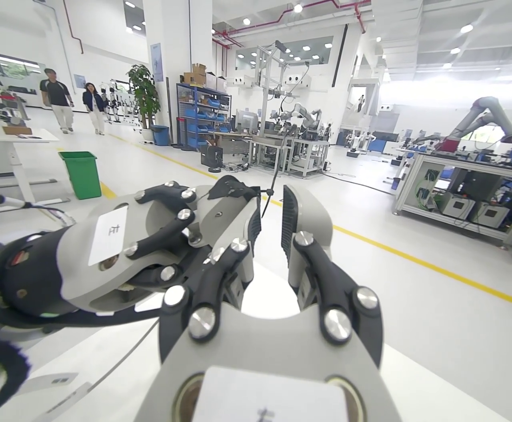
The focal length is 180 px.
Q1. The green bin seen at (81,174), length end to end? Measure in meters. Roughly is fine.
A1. 0.5

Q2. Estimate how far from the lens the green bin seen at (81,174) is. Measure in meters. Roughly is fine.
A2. 1.8

